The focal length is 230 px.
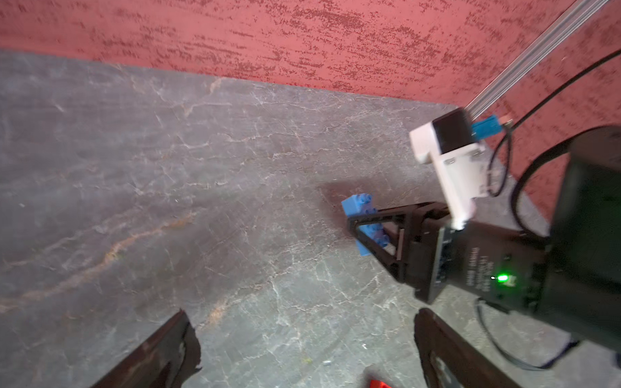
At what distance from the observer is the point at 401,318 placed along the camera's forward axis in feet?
0.95

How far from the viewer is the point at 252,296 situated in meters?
0.24

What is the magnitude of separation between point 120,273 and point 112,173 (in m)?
0.11

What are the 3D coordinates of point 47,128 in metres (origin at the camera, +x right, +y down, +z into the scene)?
(-0.293, -0.068, 0.243)

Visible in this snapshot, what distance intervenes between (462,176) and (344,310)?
0.593 feet

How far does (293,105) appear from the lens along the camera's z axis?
1.374 feet

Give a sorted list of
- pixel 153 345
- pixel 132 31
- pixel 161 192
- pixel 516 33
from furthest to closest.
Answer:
pixel 516 33 > pixel 132 31 > pixel 161 192 > pixel 153 345

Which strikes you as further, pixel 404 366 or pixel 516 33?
pixel 516 33

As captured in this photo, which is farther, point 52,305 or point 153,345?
point 52,305

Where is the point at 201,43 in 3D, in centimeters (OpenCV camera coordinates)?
(-17.1, -22.1, 35.2)

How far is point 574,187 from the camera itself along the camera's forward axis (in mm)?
128

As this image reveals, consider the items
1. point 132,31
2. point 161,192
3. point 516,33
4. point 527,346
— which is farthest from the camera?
point 516,33

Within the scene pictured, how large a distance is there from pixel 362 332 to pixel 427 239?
0.474 ft

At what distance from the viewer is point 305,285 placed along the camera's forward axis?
26.6 cm

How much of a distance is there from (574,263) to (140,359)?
0.22m

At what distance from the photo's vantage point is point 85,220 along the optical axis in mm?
216

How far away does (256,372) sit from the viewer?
0.689 ft

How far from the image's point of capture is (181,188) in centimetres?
26.8

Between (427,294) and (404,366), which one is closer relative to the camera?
(427,294)

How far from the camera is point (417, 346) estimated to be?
0.317ft

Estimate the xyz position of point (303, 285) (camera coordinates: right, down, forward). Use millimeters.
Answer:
(-8, 99, 265)

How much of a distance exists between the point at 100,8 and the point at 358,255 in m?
0.45

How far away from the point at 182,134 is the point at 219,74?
0.16m
